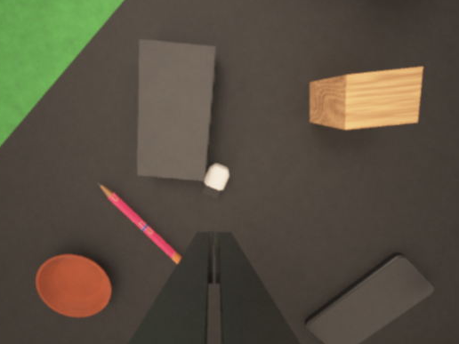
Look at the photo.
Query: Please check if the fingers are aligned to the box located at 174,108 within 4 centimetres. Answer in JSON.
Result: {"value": false}
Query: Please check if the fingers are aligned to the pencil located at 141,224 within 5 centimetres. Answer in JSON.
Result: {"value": false}
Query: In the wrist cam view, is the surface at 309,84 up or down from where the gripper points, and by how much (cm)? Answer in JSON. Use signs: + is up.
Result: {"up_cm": 8.9}
